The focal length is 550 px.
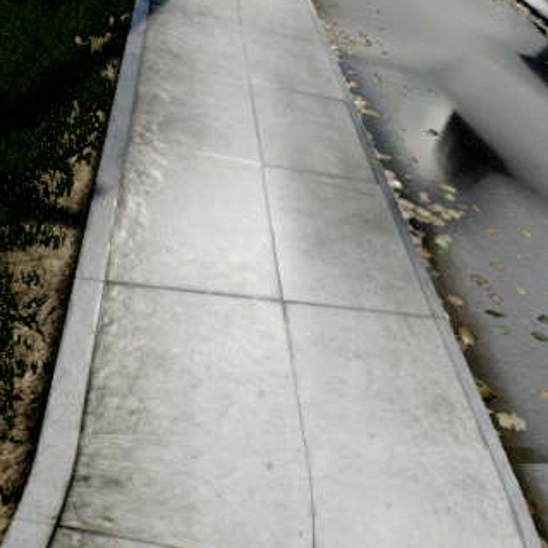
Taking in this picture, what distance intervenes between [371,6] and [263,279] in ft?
31.1

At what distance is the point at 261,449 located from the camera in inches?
132

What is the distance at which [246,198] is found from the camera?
16.7 ft

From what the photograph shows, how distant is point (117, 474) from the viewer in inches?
119

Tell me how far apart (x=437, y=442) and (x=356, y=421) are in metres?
0.58

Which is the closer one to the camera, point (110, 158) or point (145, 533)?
point (145, 533)

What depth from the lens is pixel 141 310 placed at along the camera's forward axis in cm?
384

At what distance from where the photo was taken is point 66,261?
13.8ft

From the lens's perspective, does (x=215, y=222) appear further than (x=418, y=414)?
Yes

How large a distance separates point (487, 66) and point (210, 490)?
34.3 feet

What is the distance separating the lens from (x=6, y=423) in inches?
127

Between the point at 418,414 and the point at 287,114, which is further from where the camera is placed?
the point at 287,114

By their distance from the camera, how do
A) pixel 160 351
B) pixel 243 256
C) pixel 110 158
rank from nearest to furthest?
pixel 160 351
pixel 243 256
pixel 110 158

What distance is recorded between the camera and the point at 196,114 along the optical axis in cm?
593

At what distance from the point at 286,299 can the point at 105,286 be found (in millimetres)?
1346

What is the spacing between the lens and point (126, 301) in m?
3.86

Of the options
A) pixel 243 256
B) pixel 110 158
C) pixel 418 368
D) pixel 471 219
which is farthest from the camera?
pixel 471 219

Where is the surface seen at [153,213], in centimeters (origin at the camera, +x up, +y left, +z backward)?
(51, 100, -459)

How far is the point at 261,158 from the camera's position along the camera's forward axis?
5651mm

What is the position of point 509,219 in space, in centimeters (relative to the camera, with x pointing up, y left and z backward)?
(68, -286, -661)

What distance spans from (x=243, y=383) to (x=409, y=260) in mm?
2246

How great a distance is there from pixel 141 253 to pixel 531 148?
675 centimetres

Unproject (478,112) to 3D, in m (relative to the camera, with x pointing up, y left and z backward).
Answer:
(2.65, -3.35, -8.84)
